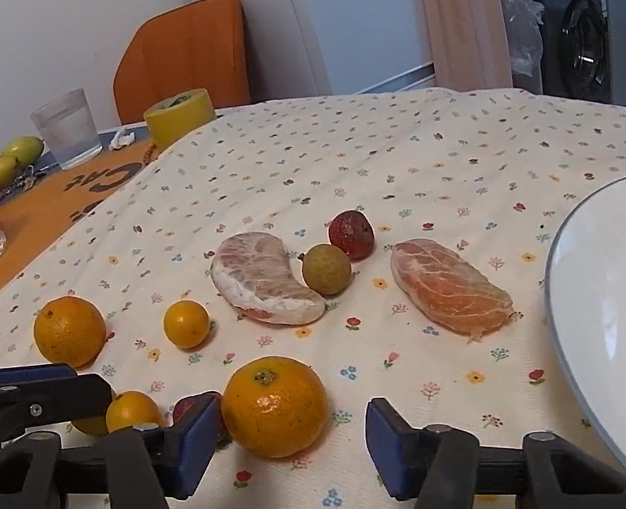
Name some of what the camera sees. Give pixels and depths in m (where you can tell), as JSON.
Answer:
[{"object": "mandarin", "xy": [276, 405], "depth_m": 0.161}, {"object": "desk", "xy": [439, 151], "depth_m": 0.353}, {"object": "red fruit", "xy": [192, 405]}, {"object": "white plate", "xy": [619, 279], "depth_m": 0.181}]

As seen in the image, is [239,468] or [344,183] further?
[344,183]

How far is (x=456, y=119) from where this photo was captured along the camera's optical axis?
378 millimetres

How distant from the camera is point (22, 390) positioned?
154 millimetres

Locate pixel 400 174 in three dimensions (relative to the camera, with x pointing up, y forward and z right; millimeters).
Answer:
(58, 336, 63)

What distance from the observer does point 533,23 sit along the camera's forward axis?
1211mm

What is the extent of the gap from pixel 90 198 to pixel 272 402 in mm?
413

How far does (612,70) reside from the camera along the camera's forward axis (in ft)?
5.48

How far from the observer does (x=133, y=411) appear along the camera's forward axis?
0.605ft

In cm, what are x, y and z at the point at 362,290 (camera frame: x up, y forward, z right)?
(-1.8, 24.2, 2.5)

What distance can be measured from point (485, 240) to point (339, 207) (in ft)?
0.34

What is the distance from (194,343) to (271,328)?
1.58 inches

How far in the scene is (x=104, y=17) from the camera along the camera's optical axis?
1.12m

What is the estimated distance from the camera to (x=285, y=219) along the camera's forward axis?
32.0 cm

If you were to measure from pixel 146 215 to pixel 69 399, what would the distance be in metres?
0.22

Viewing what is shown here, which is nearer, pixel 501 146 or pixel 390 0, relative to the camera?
pixel 501 146

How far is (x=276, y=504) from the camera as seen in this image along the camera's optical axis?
157 mm

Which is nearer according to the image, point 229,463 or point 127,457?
point 127,457
